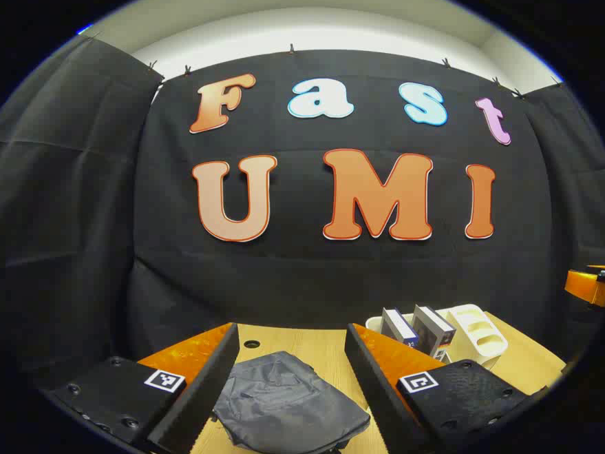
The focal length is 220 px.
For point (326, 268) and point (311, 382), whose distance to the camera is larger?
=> point (326, 268)
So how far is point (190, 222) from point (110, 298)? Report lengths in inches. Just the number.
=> 20.5
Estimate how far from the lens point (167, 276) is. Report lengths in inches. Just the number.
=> 30.4
